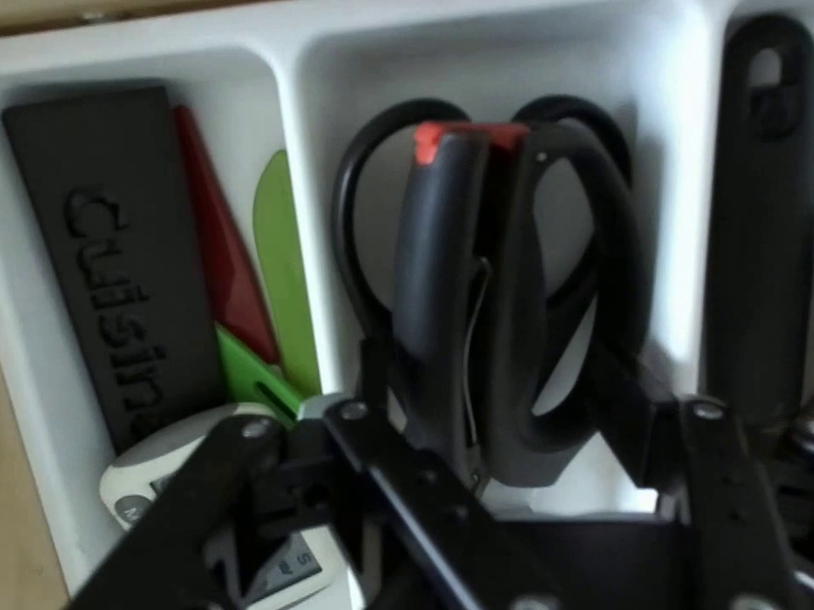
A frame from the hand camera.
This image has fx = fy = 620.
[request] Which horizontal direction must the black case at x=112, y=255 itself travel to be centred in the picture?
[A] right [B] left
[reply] A
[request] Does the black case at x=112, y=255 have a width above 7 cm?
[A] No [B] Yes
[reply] A
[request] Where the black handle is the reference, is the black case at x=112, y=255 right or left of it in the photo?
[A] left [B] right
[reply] A
